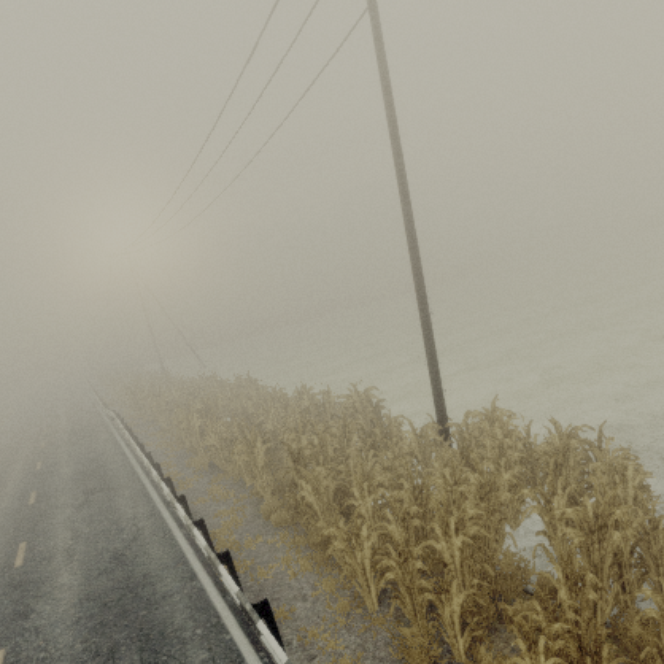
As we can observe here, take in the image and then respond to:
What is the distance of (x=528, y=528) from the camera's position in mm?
9358

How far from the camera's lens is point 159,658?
7.63 meters

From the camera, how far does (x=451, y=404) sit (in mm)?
18675

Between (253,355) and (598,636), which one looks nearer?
(598,636)

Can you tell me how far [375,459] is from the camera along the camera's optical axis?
1181 cm

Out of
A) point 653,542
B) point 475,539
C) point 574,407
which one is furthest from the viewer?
point 574,407

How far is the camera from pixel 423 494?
27.5 feet

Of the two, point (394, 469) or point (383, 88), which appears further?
point (383, 88)

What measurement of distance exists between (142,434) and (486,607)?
2248 centimetres

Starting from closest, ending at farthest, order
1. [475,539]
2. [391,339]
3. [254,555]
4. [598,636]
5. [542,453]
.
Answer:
1. [598,636]
2. [475,539]
3. [542,453]
4. [254,555]
5. [391,339]

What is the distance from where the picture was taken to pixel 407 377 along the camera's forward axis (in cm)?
2508

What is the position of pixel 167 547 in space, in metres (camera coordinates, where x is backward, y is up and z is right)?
(-11.59, -5.07, -3.84)

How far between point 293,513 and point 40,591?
5.75 meters

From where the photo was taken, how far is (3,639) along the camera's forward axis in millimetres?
9303

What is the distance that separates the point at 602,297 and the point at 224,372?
100 feet

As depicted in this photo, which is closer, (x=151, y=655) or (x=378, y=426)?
(x=151, y=655)

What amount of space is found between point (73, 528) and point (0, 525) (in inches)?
161

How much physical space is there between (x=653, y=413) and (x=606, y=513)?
27.6 ft

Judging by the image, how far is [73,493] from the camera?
17.7m
